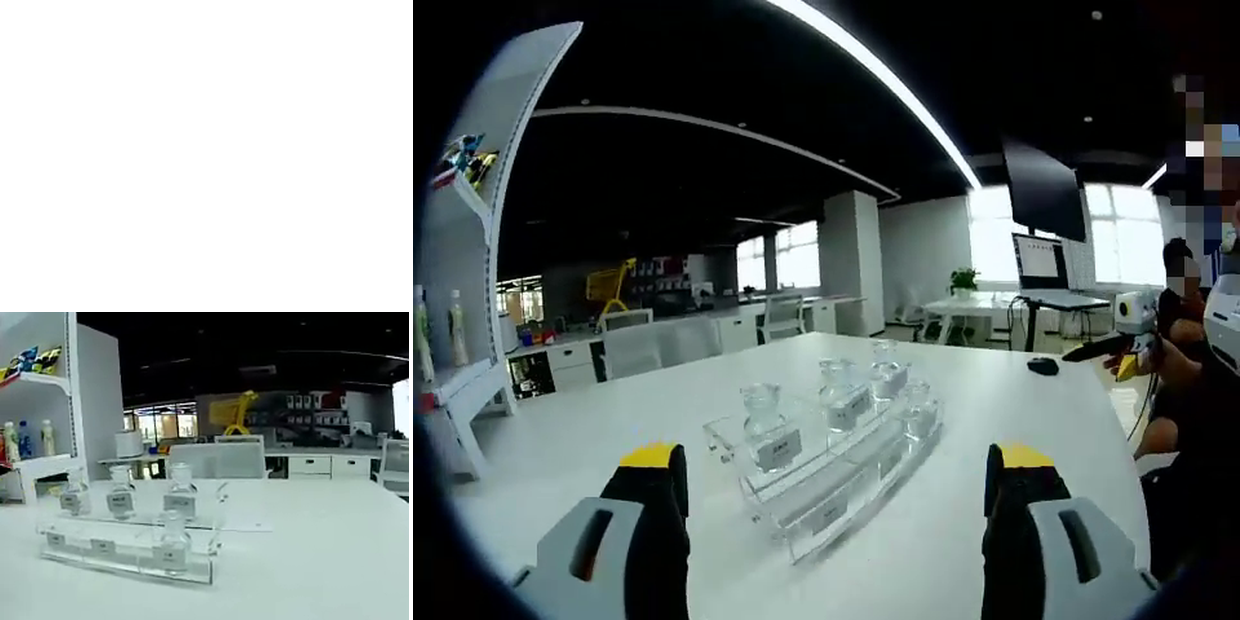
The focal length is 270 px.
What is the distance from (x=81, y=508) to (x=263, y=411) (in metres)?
5.168

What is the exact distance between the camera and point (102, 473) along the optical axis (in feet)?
10.542

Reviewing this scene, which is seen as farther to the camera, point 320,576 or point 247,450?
point 247,450

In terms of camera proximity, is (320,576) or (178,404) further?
(178,404)

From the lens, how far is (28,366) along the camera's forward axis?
3.208 feet

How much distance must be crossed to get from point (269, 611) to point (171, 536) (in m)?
0.173

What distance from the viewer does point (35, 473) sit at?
0.950 metres

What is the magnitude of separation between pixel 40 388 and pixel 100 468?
7.433 feet

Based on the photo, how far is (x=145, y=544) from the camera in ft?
1.243

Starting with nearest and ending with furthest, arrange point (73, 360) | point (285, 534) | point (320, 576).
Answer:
point (320, 576) → point (285, 534) → point (73, 360)

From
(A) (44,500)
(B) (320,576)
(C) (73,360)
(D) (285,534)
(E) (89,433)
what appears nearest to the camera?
(B) (320,576)

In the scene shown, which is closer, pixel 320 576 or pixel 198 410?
pixel 320 576

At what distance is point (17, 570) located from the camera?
367 mm

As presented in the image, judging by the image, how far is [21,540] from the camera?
0.511 metres

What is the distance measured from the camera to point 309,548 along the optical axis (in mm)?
455

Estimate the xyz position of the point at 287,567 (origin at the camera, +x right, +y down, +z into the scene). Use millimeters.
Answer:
(135, 152, 390)

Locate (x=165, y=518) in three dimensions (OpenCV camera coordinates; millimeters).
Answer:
(-58, 79, 400)

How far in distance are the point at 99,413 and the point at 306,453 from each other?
8.305ft

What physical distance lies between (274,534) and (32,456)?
123.9 cm

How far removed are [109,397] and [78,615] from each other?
3662 millimetres

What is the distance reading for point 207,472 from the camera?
1.289 m

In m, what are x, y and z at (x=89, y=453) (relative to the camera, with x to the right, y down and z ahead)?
(-1.373, -0.177, 3.065)

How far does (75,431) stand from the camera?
1.187 metres
